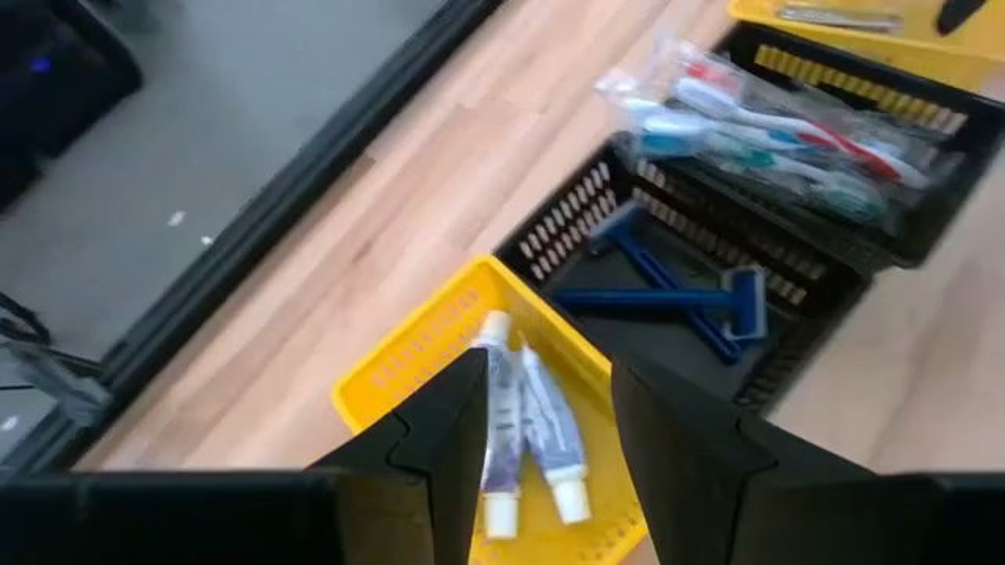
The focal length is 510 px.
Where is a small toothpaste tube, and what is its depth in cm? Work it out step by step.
Position in the image: (550, 426)
Edges: (521, 352), (584, 520)
Span in pixels = √((584 − 521)² + (520 − 352)²) = 179 px
Real span ≈ 8.9 cm
Depth = focal length × real span / span in pixels = 510 × 8.9 / 179 = 25.4 cm
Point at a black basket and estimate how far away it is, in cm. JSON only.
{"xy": [707, 236], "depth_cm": 29.9}
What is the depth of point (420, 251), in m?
0.355
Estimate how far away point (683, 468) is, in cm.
7.3
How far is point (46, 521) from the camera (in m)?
0.035
